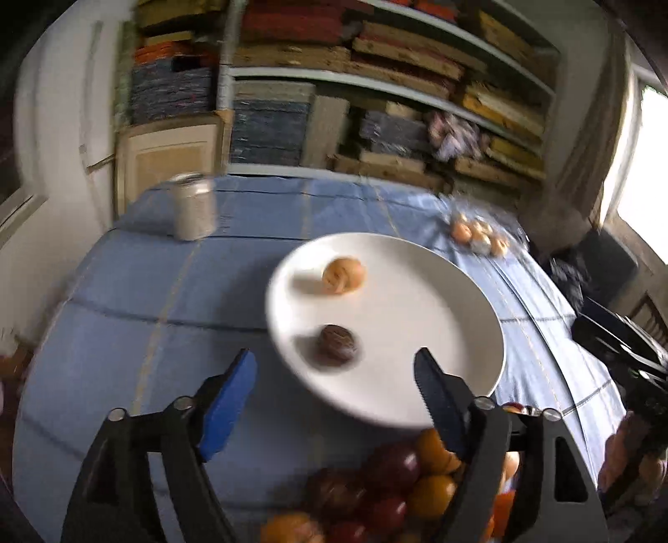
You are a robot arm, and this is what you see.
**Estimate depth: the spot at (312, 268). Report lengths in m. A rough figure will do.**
0.29

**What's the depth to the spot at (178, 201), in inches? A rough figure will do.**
11

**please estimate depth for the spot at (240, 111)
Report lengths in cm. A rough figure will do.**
97

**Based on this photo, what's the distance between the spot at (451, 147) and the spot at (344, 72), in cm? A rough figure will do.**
63

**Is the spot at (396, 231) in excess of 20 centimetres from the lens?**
Yes.

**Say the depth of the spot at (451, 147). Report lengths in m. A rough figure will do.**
1.05

